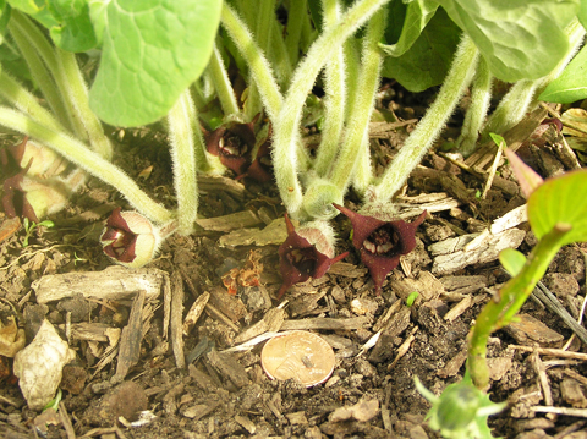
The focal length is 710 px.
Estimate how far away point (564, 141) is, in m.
0.23
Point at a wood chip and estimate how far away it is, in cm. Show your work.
Location: (100, 284)
Edges: (33, 289), (168, 278)
Size in the image = sqrt((168 - 33)^2 + (289 - 278)^2) = 135 px
Actual size: about 3.9 cm
Depth = focal length * actual size / size in the image = 710 * 3.9 / 135 = 20.5 cm
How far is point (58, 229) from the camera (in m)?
0.22
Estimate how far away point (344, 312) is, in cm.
20.1
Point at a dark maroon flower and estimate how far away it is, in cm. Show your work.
Location: (382, 242)
Edges: (334, 204), (399, 257)
Size in the image = sqrt((399 - 334)^2 + (257 - 204)^2) = 84 px
Actual size: about 2.3 cm
Depth = focal length * actual size / size in the image = 710 * 2.3 / 84 = 19.4 cm
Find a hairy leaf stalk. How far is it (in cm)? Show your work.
Location: (431, 121)
Edges: (380, 201), (476, 47)
Size in the image = sqrt((476 - 380)^2 + (201 - 47)^2) = 181 px
Actual size: about 5.4 cm
Depth = focal length * actual size / size in the image = 710 * 5.4 / 181 = 21.2 cm
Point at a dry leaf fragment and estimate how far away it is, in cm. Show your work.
Location: (42, 366)
Edges: (29, 407), (53, 327)
Size in the image = sqrt((53 - 29)^2 + (407 - 327)^2) = 84 px
Actual size: about 2.2 cm
Depth = focal length * actual size / size in the image = 710 * 2.2 / 84 = 18.6 cm
